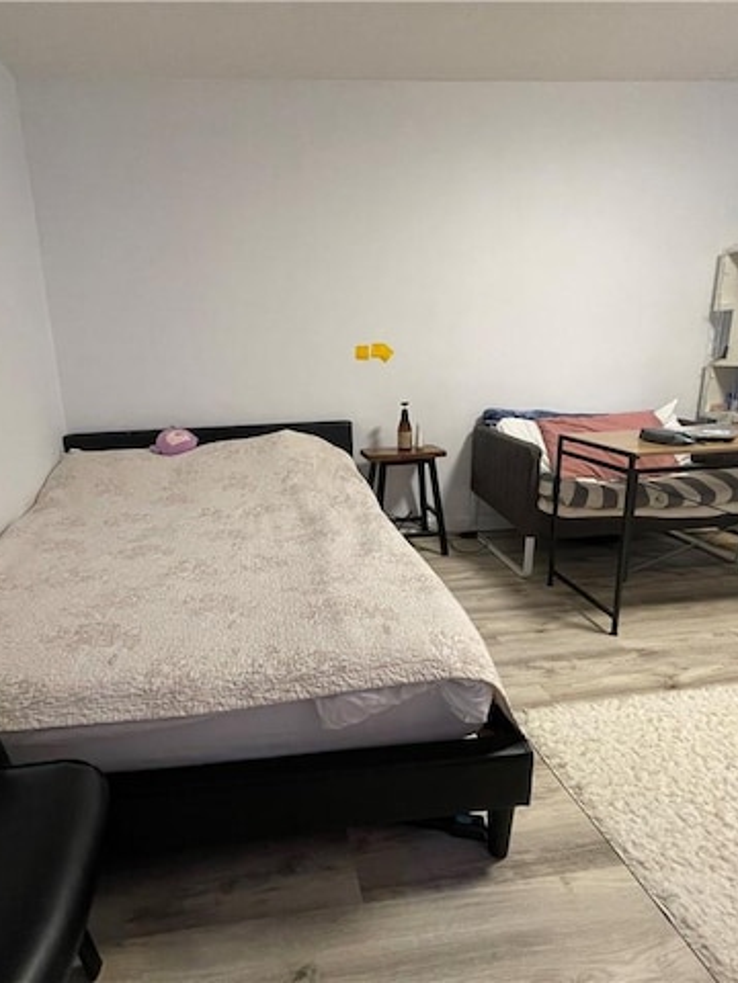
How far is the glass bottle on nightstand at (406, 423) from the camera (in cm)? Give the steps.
Endpoints: (405, 400), (405, 451)
True span ≈ 28.8 cm
Apparent span = 451 - 400 = 51 px
Focal length ≈ 530 px
Depth = focal length · true span / apparent span = 530 · 28.8 / 51 = 299.3 cm
